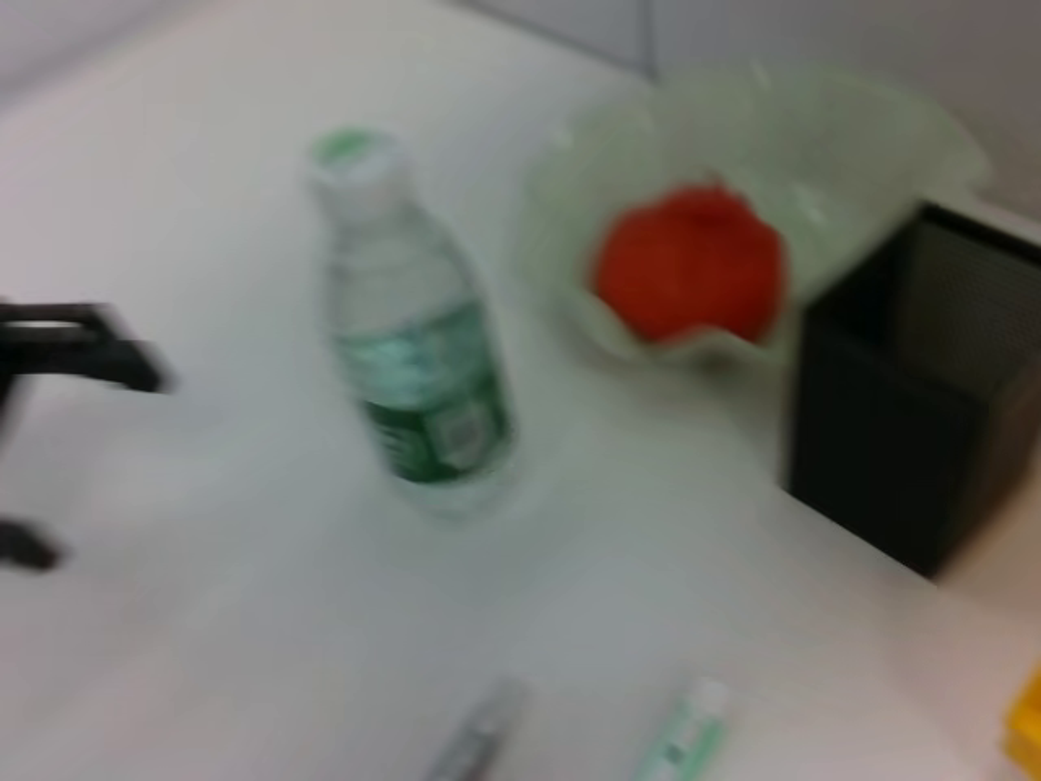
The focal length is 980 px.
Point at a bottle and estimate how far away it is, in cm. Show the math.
Location: (415, 349)
Opposite edges: (330, 344), (482, 301)
Size in pixels = √((482 - 330)² + (344 - 301)²) = 158 px
Actual size ≈ 5.7 cm
Distance from the camera = focal length · actual size / size in pixels = 980 · 5.7 / 158 = 35.4 cm
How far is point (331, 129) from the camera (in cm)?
64.4
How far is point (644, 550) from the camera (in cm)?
39.7
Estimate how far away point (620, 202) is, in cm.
51.8
